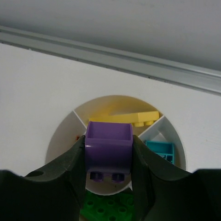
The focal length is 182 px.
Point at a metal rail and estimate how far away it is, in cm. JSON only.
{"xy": [145, 64], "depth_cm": 34.2}
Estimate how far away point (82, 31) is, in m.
0.382
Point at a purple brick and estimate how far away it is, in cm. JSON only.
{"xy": [108, 142], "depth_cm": 12.2}
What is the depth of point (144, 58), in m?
0.348
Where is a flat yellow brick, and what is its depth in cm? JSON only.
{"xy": [132, 118], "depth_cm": 18.1}
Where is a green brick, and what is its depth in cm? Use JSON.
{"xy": [108, 207], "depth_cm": 19.3}
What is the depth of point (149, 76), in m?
0.330
